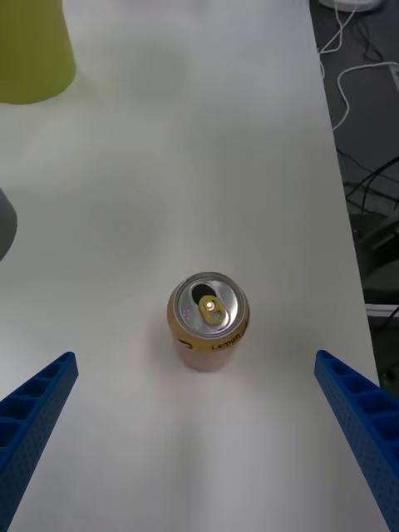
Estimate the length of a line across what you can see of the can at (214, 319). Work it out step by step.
Physical span ~ 6.1 cm
Edge pixels: (172, 331), (248, 310)
Apparent span = sqrt((248 - 172)**2 + (331 - 310)**2) = 79 px
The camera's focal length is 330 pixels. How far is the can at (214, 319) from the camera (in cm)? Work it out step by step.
Depth = focal length * physical span / apparent span = 330 * 6.1 / 79 = 25.5 cm
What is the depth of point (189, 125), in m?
0.51
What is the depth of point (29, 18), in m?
0.44
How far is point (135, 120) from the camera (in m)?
0.52
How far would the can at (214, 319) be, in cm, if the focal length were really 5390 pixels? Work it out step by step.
Depth = focal length * physical span / apparent span = 5390 * 6.1 / 79 = 416.2 cm
